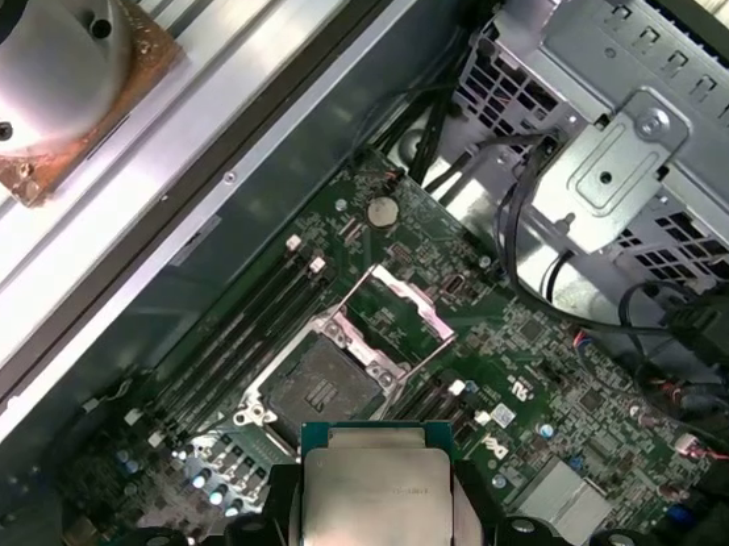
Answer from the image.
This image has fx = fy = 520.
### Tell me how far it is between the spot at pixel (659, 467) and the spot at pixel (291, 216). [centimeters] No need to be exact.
Straight line: 29cm.

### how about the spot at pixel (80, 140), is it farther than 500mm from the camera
No

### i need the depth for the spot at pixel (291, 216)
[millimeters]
The depth is 338mm.

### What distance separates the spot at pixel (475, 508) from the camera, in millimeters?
About 124mm from the camera.

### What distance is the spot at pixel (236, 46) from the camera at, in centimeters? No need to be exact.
That's 37cm.

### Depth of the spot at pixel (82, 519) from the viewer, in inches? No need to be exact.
I'd estimate 12in.

